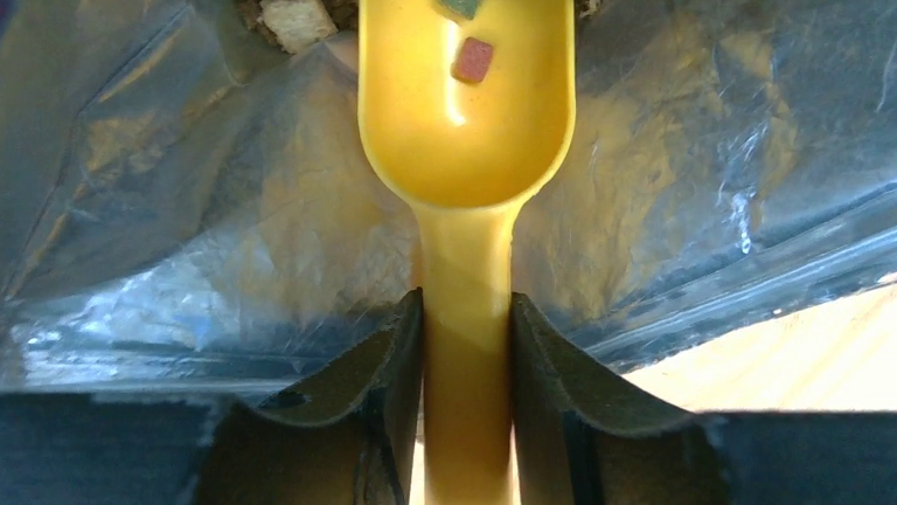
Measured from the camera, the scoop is 13 cm away.
